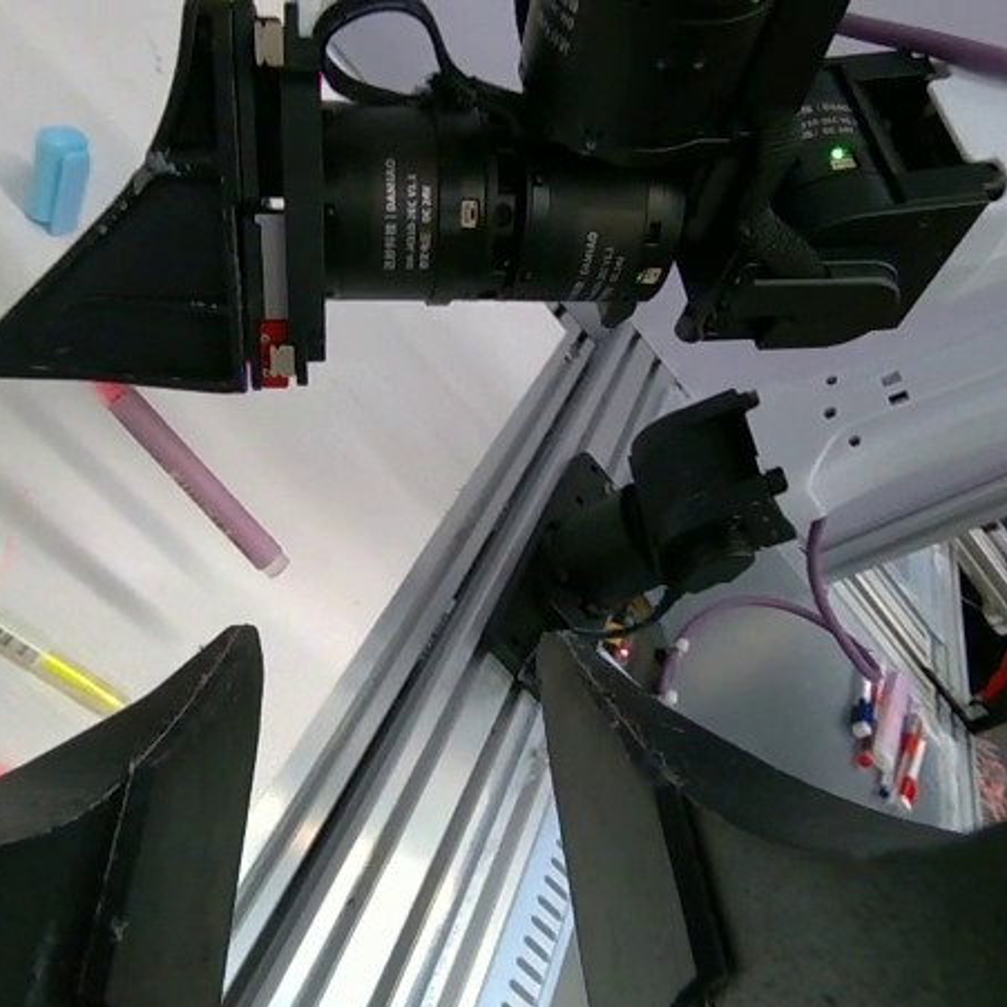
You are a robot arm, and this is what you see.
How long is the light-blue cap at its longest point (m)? 0.046 m
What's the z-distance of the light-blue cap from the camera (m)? 0.378 m
